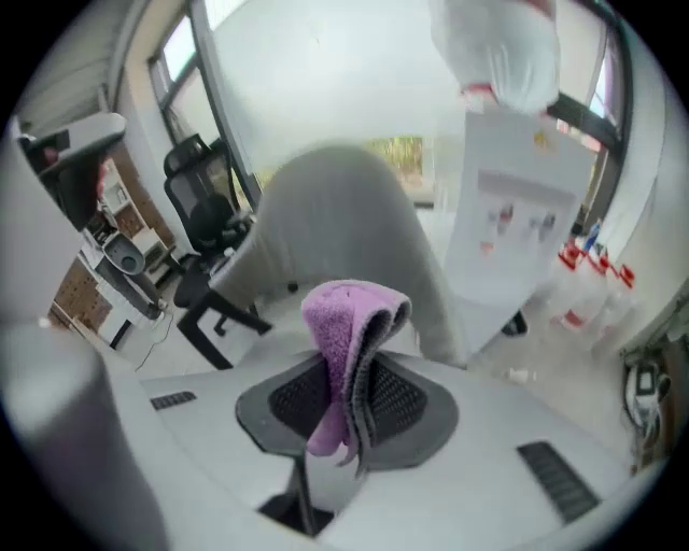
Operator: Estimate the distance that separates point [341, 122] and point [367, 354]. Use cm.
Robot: Approx. 107.2 cm.
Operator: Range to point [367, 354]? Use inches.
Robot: Approx. 3.5 in.
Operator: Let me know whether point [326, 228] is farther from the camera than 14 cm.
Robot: Yes.
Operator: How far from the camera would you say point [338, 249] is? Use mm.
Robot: Approx. 315 mm.
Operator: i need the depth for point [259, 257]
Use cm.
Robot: Approx. 35.7 cm.
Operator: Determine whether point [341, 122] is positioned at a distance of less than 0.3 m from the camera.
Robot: No.
